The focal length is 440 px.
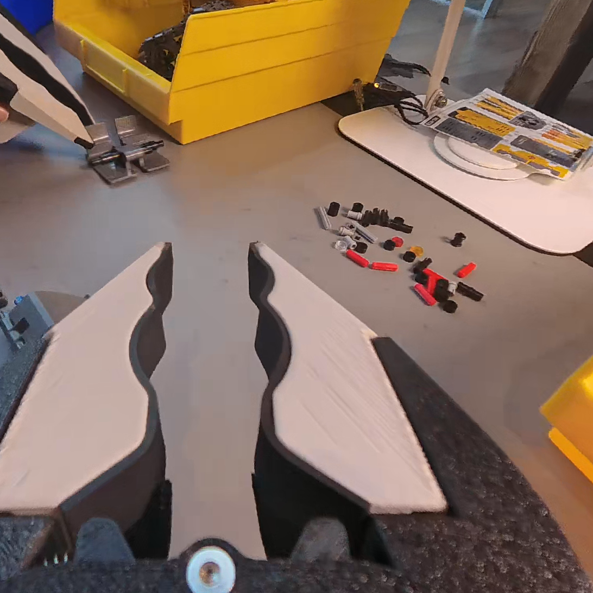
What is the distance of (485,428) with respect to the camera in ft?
0.773

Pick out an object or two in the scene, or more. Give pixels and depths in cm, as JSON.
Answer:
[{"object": "white stand", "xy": [513, 203], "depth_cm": 38.2}, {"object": "assembly", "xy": [129, 153], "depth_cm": 32.0}, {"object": "yellow bin", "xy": [259, 90], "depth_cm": 38.7}]

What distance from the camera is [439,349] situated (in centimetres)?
26.5

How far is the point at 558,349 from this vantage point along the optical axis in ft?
0.931

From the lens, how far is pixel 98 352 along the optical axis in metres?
0.084

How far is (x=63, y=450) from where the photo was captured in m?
0.064

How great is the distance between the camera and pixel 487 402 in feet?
0.810

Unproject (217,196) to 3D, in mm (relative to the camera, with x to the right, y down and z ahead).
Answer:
(-62, -75, 325)

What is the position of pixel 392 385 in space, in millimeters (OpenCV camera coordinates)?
(17, 17, 88)

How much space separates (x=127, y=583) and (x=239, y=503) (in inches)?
5.66

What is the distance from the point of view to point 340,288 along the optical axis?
283 mm

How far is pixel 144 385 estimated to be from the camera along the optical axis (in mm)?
82
